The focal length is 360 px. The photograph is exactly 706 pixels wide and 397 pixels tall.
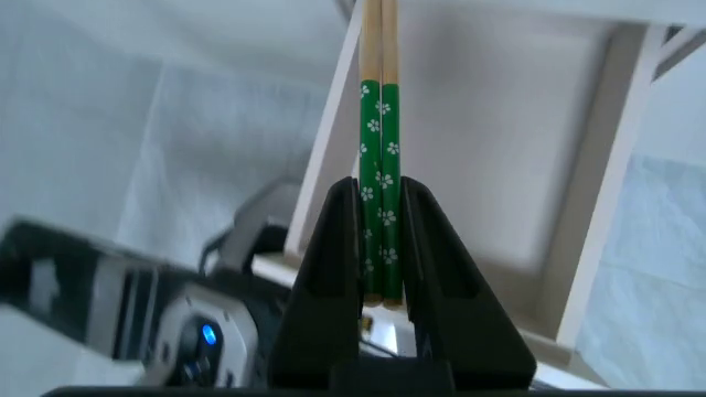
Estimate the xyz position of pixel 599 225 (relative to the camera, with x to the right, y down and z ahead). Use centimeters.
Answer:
(26.9, 3.0, 38.6)

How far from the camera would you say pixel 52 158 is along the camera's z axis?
1.015m

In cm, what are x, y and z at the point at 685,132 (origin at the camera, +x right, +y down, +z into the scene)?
(48.1, -9.3, 51.2)

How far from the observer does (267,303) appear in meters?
0.436

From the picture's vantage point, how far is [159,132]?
1240 millimetres

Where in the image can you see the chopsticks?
(375, 154)

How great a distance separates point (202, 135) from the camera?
1.187 meters

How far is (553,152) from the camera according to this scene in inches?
21.06

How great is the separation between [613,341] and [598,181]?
0.602 metres

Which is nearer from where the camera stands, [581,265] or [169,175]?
[581,265]

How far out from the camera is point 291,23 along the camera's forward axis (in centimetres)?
52.9

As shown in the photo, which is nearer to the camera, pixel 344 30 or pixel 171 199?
pixel 344 30

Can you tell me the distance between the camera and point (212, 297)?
0.436 metres

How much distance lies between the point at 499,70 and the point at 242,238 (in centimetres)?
61.4

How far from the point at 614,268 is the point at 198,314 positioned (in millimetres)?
872

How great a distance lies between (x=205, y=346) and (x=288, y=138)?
0.751m

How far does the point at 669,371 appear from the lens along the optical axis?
766 millimetres

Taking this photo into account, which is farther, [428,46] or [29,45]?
[29,45]
